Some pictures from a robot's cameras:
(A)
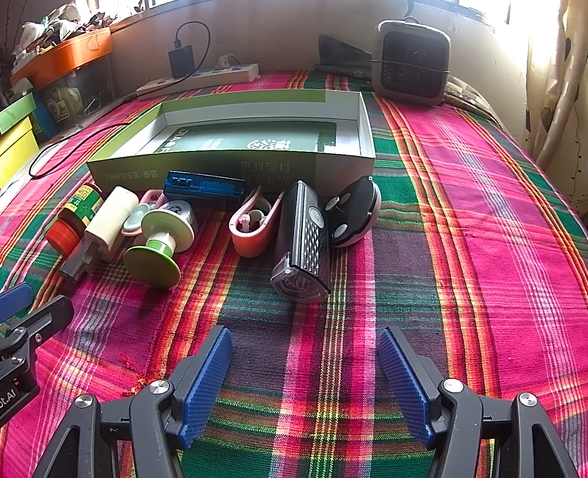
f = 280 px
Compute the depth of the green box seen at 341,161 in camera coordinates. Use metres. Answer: 0.169
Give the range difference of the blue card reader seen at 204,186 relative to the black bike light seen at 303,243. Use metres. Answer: 0.038
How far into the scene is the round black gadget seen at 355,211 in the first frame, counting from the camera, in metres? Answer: 0.147
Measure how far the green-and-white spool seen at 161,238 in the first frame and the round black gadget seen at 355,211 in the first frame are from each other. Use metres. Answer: 0.105
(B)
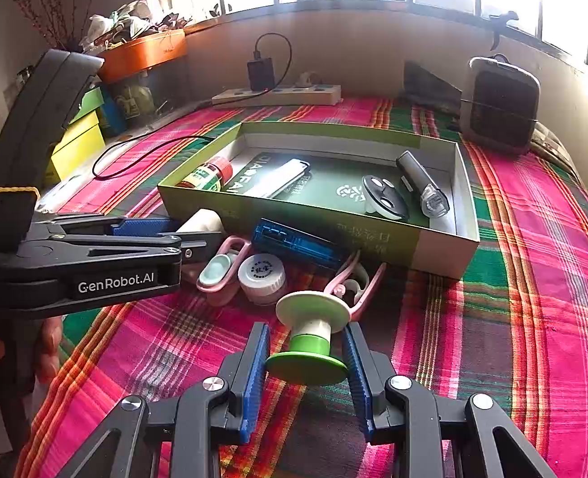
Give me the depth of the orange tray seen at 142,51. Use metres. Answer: 0.420
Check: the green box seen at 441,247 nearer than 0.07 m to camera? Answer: no
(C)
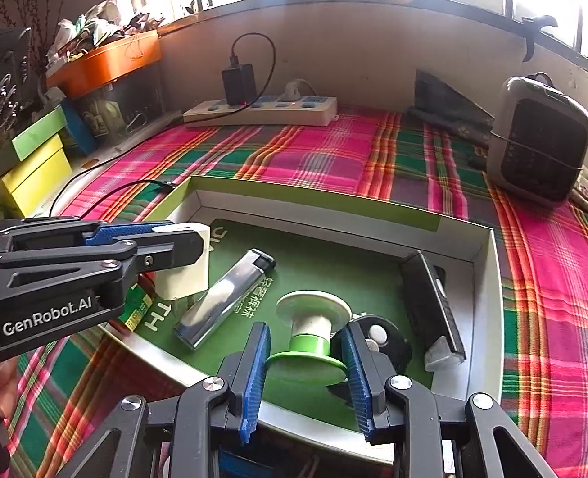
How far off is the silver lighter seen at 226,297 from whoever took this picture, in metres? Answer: 0.162
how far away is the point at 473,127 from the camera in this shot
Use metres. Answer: 0.321
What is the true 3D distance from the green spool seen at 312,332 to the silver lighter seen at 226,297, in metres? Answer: 0.075
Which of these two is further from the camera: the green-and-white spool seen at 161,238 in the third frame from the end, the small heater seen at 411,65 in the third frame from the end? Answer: small heater
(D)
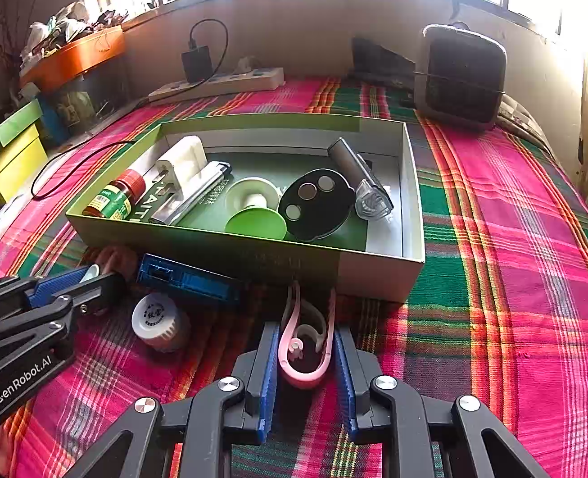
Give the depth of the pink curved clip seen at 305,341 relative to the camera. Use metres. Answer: 0.117
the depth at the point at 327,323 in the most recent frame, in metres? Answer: 0.118
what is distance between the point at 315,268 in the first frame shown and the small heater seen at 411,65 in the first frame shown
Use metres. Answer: 0.365
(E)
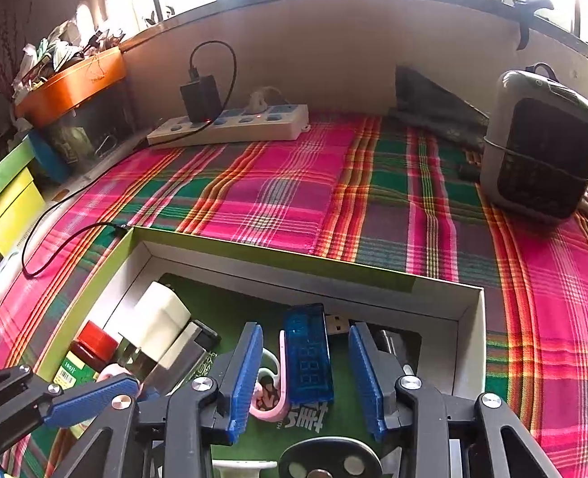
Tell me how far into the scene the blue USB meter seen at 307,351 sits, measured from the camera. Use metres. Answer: 0.126
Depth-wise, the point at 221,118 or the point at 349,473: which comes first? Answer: point at 349,473
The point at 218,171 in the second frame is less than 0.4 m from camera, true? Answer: yes
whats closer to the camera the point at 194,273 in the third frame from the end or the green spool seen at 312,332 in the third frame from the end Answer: green spool seen at 312,332 in the third frame from the end
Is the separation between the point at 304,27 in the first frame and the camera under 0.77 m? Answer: yes
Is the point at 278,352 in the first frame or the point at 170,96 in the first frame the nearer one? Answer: point at 278,352 in the first frame
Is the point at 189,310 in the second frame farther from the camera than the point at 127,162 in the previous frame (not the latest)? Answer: no
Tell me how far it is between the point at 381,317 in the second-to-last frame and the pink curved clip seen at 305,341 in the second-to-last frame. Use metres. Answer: 0.041
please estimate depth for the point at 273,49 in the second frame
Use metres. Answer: 0.508
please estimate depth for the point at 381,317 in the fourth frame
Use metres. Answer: 0.129
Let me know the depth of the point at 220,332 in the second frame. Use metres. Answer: 0.147
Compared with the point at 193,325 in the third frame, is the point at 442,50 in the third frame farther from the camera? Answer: yes
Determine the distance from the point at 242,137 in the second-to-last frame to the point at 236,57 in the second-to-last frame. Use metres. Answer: 0.359
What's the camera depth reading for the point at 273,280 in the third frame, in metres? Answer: 0.180
